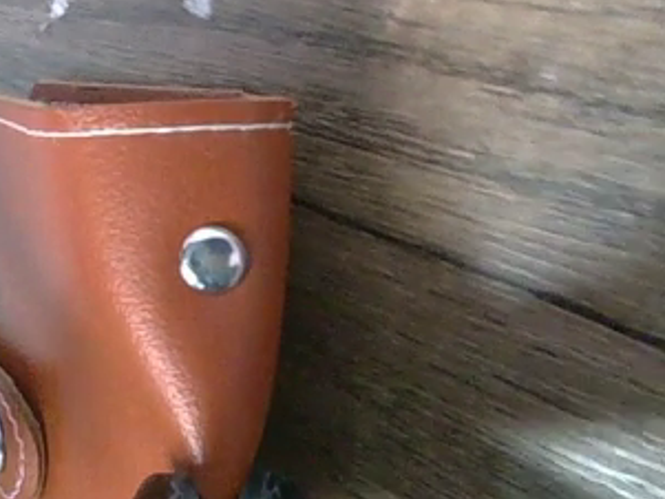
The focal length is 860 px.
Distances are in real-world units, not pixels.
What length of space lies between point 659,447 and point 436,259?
0.028m

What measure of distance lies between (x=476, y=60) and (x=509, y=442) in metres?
0.040

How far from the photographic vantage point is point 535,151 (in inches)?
3.45

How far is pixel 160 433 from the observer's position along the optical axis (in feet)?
0.289

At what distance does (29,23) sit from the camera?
13.8 cm

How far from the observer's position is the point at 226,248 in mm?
84

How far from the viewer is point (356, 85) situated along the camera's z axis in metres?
0.099

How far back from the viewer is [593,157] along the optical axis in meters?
0.084

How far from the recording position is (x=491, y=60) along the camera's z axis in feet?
0.291

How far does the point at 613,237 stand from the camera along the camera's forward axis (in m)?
0.085

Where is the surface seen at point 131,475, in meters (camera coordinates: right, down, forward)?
(-0.022, 0.025, 0.094)

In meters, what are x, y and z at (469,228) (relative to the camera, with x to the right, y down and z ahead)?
(0.014, -0.002, 0.094)

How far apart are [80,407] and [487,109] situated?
2.26 inches

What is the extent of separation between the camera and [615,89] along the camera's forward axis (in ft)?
0.269

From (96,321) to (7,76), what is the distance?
0.074m

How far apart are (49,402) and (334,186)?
0.151ft

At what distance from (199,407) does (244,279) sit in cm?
1.3

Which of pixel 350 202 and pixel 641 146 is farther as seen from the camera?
pixel 350 202

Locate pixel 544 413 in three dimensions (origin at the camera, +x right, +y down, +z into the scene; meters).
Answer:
(0.021, 0.017, 0.092)
